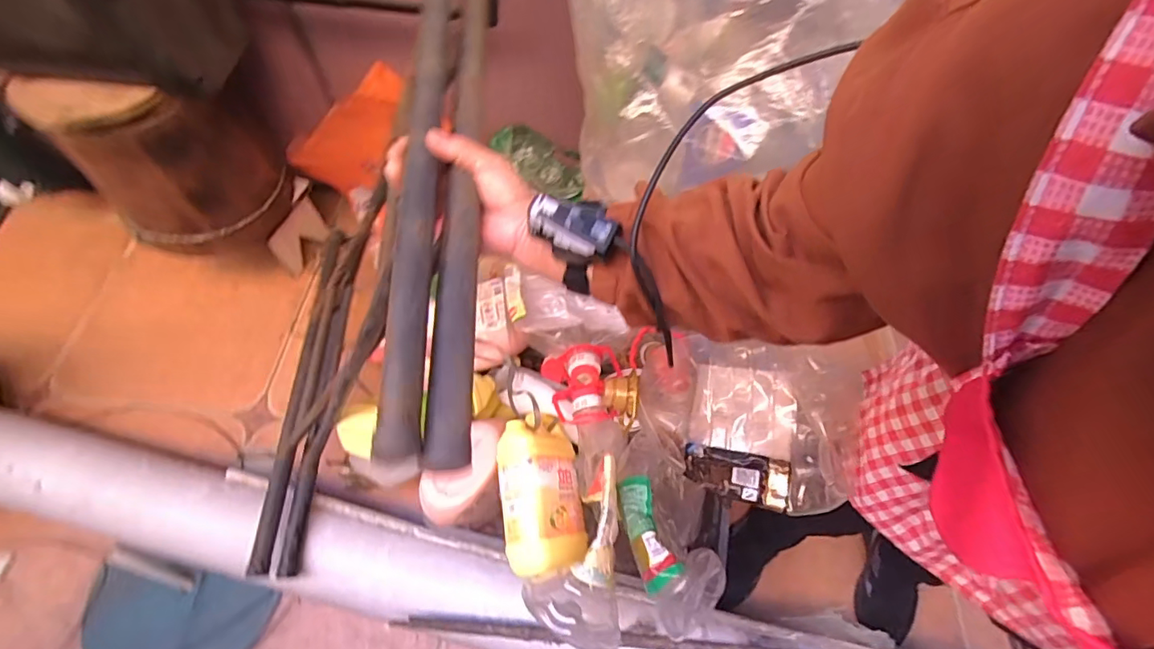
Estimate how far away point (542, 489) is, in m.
0.666
